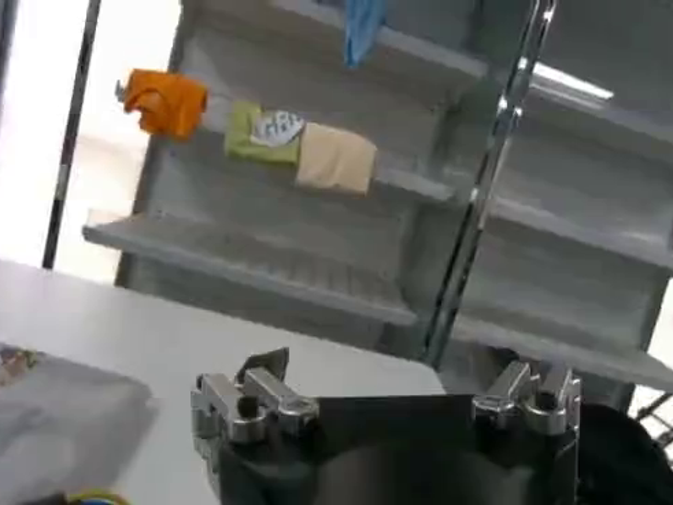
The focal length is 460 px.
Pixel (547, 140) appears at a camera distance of 134.0 centimetres.
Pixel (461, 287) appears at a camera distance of 112.6 centimetres.
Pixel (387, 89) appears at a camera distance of 154.7 centimetres.
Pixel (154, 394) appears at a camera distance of 44.9 centimetres.
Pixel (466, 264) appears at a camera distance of 112.1 centimetres.
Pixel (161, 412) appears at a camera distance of 42.4 centimetres.
